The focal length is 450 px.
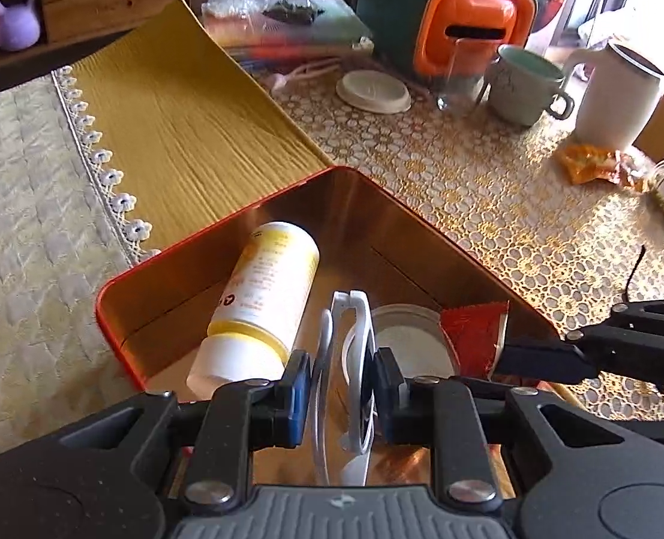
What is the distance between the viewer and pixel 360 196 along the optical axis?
291 mm

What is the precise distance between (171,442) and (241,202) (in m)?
0.28

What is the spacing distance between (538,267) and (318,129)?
240 mm

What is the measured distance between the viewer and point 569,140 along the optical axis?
486 millimetres

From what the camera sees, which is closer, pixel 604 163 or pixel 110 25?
pixel 604 163

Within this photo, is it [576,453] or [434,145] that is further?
[434,145]

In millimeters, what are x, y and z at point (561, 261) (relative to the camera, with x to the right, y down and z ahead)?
(197, -5, 351)

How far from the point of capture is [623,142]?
453 millimetres

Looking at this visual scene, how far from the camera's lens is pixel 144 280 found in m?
0.22

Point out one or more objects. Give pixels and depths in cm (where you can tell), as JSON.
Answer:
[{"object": "round lid", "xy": [406, 339], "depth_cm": 24.8}, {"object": "red tin box", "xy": [121, 327]}, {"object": "yellow bottle", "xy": [265, 303], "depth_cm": 22.4}]

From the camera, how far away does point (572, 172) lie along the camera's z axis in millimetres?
428

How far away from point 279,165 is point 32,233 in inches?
8.46

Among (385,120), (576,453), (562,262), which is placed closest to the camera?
(576,453)

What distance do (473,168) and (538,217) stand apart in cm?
8.0

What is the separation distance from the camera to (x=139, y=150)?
0.37m

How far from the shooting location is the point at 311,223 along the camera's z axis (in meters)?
0.30

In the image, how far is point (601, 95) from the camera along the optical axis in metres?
0.43

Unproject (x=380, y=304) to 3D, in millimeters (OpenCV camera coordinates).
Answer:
(32, 23, 296)
